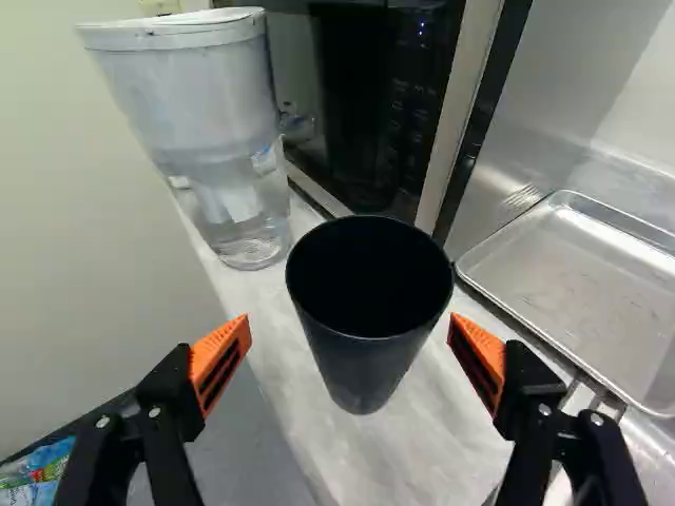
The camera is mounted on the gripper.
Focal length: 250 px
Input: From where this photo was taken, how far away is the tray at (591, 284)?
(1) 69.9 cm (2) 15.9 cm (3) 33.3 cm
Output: (3)
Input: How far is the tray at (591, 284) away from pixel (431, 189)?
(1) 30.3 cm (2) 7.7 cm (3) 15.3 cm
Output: (1)
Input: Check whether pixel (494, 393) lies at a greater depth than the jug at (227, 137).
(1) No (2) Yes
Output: (1)
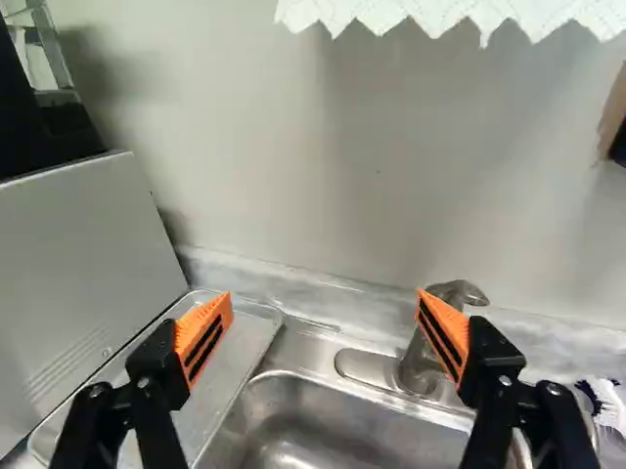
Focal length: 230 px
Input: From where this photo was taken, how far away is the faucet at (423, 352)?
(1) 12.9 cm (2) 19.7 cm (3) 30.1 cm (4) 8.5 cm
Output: (3)
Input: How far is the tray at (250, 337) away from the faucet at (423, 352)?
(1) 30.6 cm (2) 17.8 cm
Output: (1)
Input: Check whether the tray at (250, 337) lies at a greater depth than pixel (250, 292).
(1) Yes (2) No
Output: (2)
